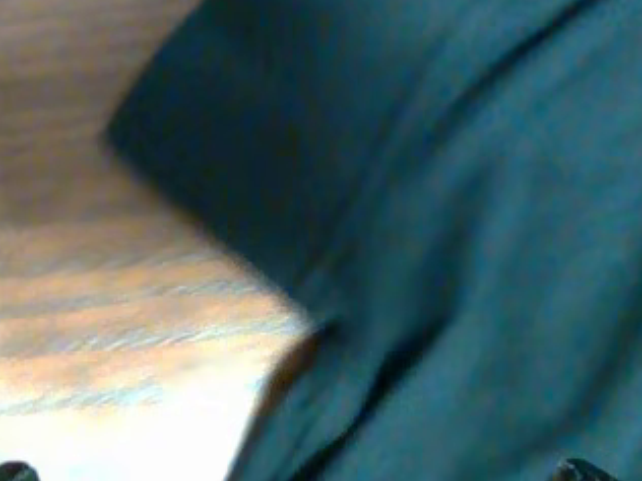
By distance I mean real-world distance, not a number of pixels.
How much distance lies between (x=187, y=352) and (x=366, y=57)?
0.309ft

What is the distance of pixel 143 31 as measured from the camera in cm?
17.4

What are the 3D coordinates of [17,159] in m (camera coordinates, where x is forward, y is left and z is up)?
(0.165, 0.077, 0.021)

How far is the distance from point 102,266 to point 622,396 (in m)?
0.15

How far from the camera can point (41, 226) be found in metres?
0.17

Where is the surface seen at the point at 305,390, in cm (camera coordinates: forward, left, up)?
(17.5, 0.4, -4.0)

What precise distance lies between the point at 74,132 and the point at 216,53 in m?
0.04

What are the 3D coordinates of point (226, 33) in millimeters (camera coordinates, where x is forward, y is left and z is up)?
(178, 26, 55)

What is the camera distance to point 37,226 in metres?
0.17

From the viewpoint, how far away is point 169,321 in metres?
0.17

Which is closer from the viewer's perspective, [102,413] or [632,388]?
[102,413]

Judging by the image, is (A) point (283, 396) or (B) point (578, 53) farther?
(B) point (578, 53)

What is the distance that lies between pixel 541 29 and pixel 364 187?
0.07 metres

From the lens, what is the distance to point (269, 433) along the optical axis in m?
0.17

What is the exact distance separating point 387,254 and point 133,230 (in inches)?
2.69

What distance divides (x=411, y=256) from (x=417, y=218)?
1.1cm

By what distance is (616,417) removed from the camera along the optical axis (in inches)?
7.66

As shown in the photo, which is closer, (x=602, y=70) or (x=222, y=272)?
(x=222, y=272)

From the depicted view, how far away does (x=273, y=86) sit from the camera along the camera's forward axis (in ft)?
0.59

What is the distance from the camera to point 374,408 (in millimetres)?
179

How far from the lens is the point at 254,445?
17.4cm
